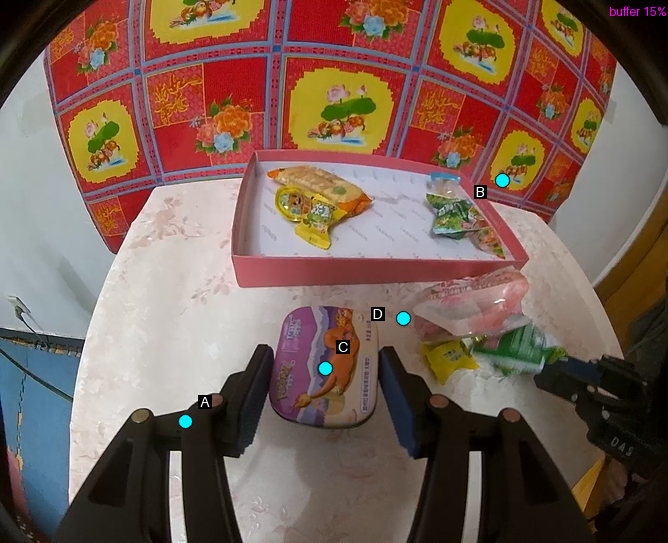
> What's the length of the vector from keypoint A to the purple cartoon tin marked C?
0.06 m
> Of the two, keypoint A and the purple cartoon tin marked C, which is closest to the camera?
keypoint A
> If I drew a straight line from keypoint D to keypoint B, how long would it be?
0.33 m
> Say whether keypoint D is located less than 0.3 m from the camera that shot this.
yep
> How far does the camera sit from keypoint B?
0.32 m
